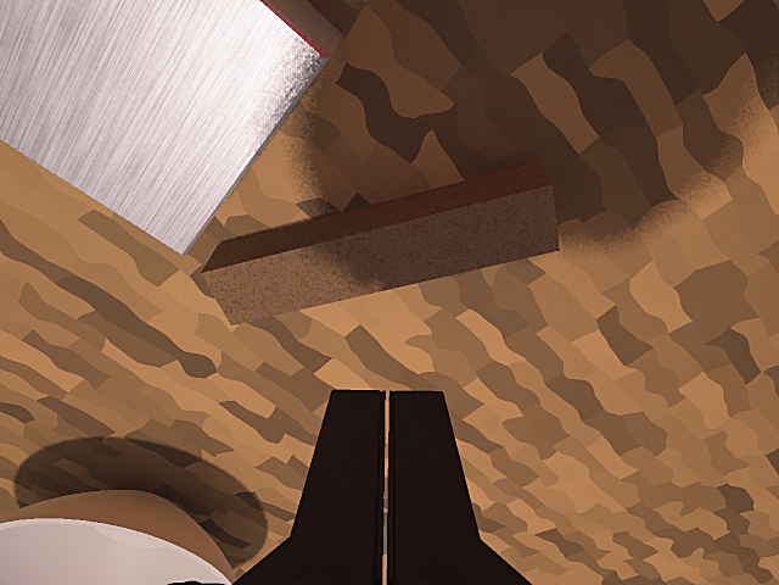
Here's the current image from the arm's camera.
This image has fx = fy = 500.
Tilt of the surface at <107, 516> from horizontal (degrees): 65
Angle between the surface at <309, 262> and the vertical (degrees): 90
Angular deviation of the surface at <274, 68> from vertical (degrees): 90
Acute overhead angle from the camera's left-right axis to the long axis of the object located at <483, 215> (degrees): 16
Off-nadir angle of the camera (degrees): 35
